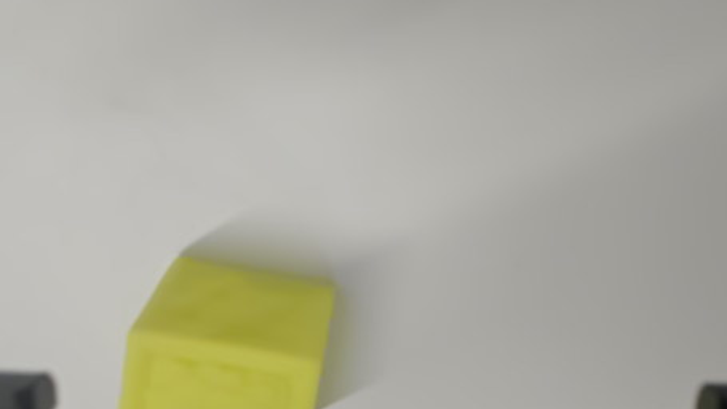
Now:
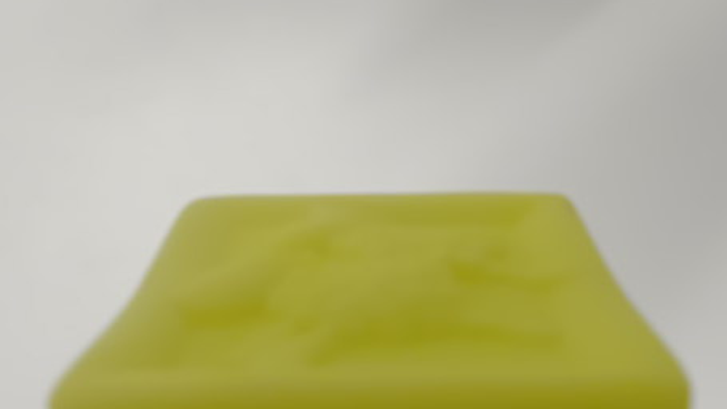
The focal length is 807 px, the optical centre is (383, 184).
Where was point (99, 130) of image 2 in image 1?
out of view
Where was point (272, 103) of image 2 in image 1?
[100, 327]
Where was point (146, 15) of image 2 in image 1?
out of view
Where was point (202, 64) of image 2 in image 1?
[23, 270]
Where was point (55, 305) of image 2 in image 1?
out of view
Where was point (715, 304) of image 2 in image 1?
out of view
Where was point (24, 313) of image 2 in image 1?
out of view
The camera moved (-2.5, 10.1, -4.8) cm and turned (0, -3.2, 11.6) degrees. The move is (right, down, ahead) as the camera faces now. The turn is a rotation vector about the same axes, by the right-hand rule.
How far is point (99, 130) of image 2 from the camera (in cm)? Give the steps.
In image 1: out of view, so can't triangulate
Depth by eye ≈ 34.1 cm
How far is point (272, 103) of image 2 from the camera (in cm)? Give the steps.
In image 1: (100, 327)
Lens distortion: small
With the camera's turn undone = (100, 327) rotated by (0, 3.2, -11.6) degrees = (183, 373)
Parallax in y = 373 - 103 = 270 px
Pixels from centre = 373 - 184 = 189 px
Depth = (focal length * move down - pixels from centre * move ahead) / parallax = (807 * 10.1 - 189 * (-4.8)) / 270 = (8150.7 - (-907.2)) / 270 = 9057.9 / 270 = 33.5 cm
